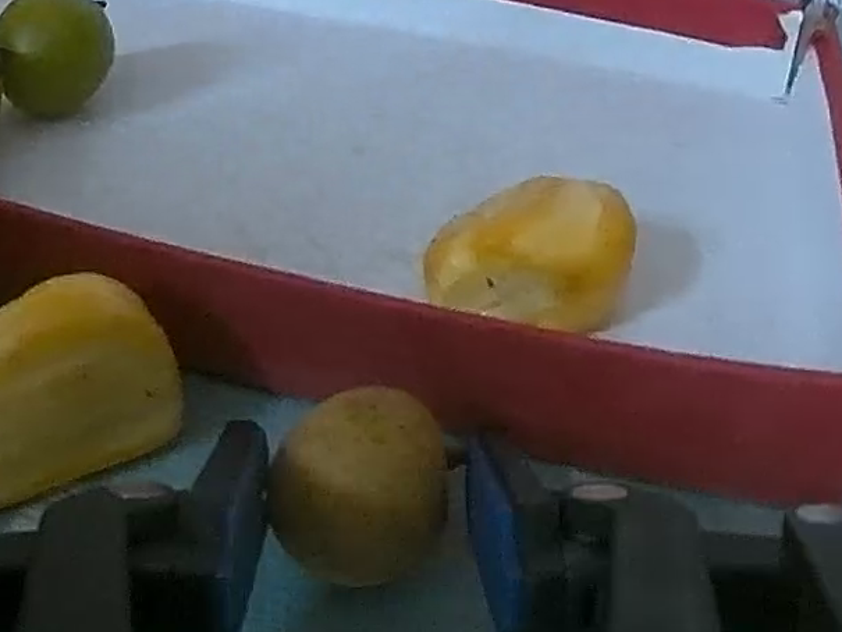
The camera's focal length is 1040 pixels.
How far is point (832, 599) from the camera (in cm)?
7.0
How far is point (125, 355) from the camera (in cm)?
17.5
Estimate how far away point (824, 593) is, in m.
0.07
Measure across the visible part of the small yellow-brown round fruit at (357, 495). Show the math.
True size ~ 2.8 cm
Edges: (357, 389), (357, 586)
Apparent size = 586 - 389 = 197 px
